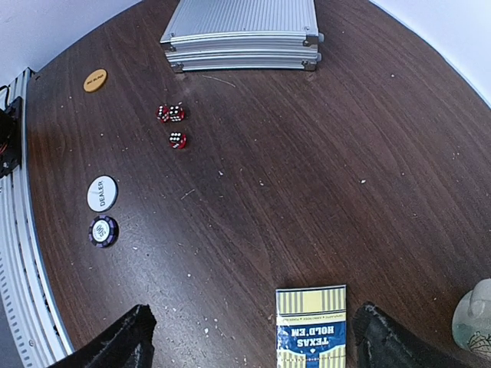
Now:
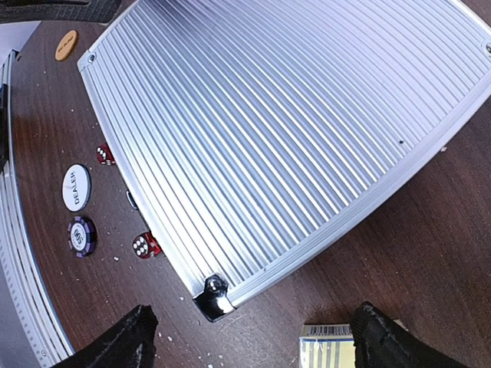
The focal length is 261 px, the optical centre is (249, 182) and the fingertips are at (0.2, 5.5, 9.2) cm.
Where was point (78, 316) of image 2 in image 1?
[83, 300]
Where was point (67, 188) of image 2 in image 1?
[92, 193]
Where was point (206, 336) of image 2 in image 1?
[206, 303]
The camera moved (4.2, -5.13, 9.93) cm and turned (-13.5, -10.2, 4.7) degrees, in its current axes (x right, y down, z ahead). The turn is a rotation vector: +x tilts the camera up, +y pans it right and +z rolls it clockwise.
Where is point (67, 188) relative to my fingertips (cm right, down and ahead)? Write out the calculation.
Match in image 1: (92, 193)
Lens distortion: too large to triangulate
Depth by eye ≈ 22.8 cm
Right of the camera ≈ -19.2 cm
Down from the camera ≈ 0.6 cm
Offset = (right, down, depth) − fingertips = (-19.2, 0.6, 22.8) − (0.2, 5.5, 9.2) = (-19.4, -4.9, 13.6) cm
If I closed now, would that point be between the fingertips? no
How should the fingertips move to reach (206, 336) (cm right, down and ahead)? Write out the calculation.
Match in image 1: (206, 303)
Lens distortion: too large to triangulate
Depth by eye ≈ 17.1 cm
Right of the camera ≈ -3.2 cm
Down from the camera ≈ 11.7 cm
Offset = (right, down, depth) − fingertips = (-3.2, 11.7, 17.1) − (0.2, 5.5, 9.2) = (-3.4, 6.2, 7.9) cm
If I closed now, would that point be between the fingertips? no
